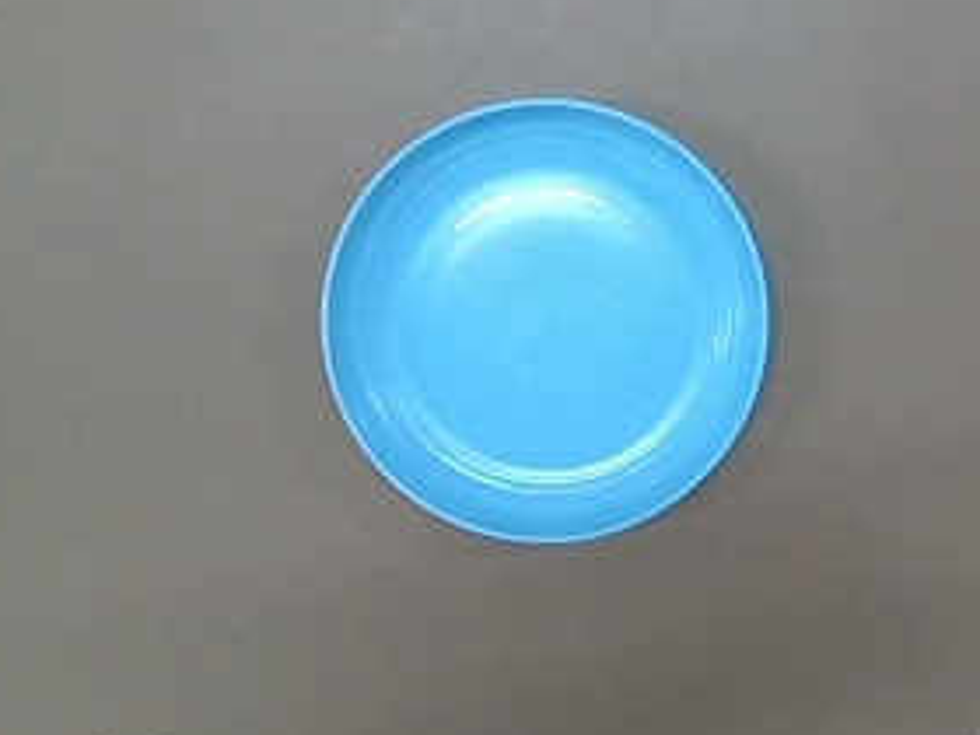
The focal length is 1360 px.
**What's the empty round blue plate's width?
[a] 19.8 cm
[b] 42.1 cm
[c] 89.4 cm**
a

